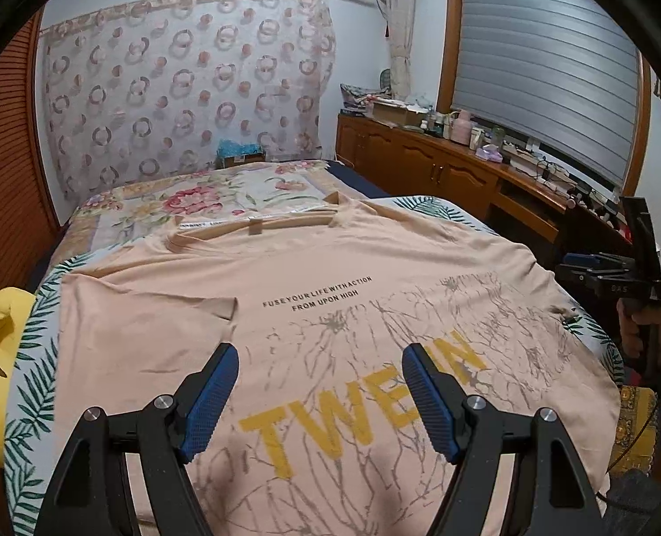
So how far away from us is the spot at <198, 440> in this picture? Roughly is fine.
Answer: Looking through the camera, the spot at <198, 440> is about 6 cm away.
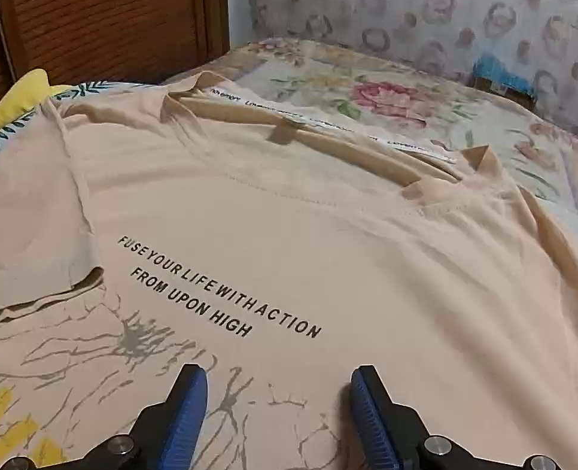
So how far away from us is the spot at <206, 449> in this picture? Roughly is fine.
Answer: Looking through the camera, the spot at <206, 449> is about 10 cm away.
